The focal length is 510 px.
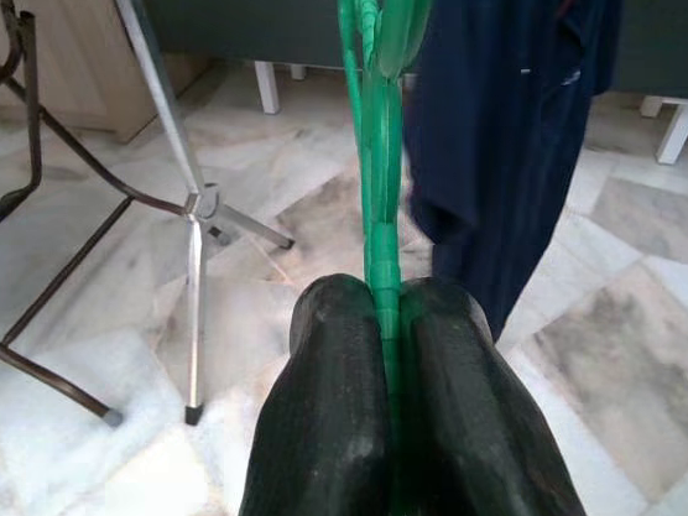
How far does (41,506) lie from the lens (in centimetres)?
75.7

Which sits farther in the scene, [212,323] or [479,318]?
[212,323]

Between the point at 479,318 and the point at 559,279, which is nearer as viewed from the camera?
the point at 479,318

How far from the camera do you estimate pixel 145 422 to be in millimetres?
841

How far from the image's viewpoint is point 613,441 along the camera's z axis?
30.99 inches

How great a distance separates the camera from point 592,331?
36.69 inches

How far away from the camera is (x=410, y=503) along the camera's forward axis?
0.071 metres

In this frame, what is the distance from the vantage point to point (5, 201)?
1.169 metres

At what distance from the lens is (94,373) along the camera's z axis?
0.910 meters

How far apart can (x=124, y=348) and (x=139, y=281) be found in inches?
6.75

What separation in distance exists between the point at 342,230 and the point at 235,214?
0.324 meters

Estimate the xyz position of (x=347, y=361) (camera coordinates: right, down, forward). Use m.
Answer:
(0.000, 0.014, 0.065)

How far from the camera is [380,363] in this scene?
0.221 ft

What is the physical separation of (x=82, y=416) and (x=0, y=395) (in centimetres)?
17.3

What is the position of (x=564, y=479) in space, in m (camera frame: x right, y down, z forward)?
(0.026, 0.026, 0.058)

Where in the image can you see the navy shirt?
(504, 116)

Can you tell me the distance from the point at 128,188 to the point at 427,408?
1128mm

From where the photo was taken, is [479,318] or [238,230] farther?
[238,230]
